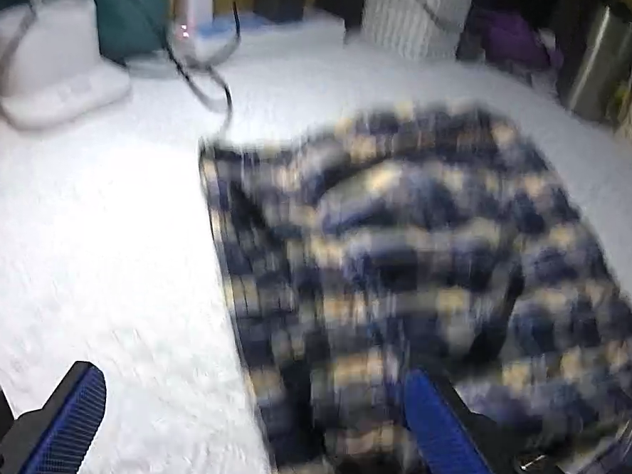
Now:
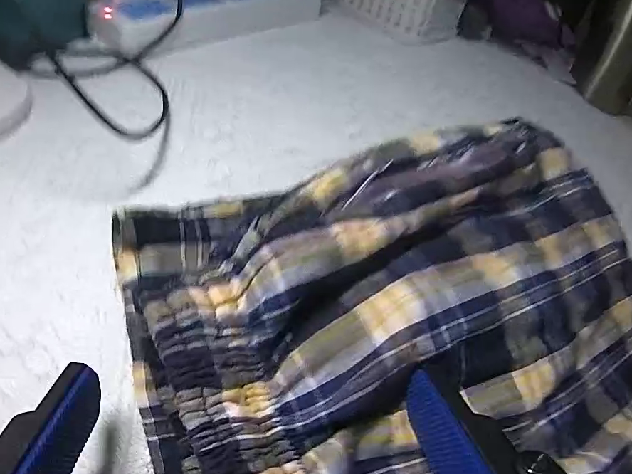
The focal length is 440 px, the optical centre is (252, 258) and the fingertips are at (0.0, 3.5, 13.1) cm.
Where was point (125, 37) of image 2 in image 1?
[198, 49]
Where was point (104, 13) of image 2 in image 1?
[182, 32]
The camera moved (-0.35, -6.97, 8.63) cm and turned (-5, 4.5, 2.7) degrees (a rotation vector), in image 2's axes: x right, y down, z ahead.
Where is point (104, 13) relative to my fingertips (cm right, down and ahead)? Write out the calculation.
In image 1: (182, 32)
Lens distortion: too large to triangulate
Estimated depth ≈ 24.3 cm
Right of the camera ≈ -9.6 cm
Down from the camera ≈ -16.0 cm
From the fingertips = (right, down, depth) − fingertips = (-9.6, -16.0, 24.3) − (0.0, 3.5, 13.1) = (-9.6, -19.5, 11.2) cm
Between the fingers? no
